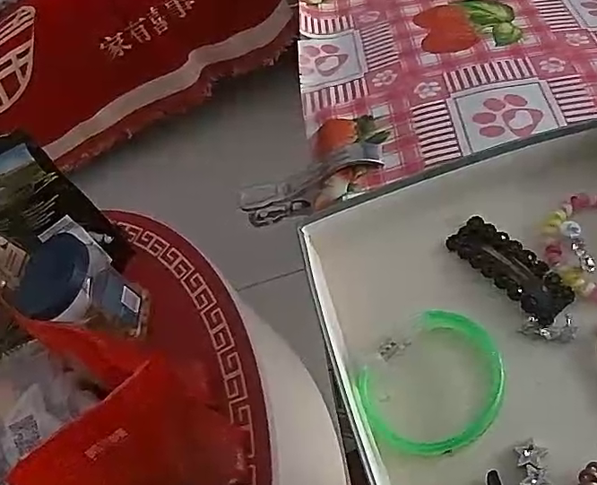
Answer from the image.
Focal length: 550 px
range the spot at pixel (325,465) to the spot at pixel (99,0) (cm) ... 104
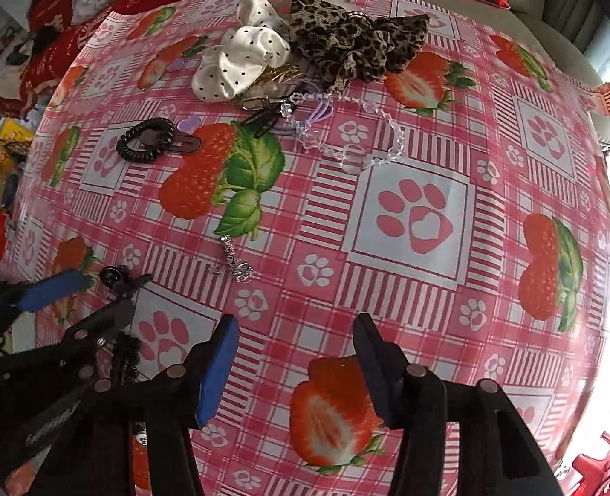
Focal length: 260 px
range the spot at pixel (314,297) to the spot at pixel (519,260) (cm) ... 14
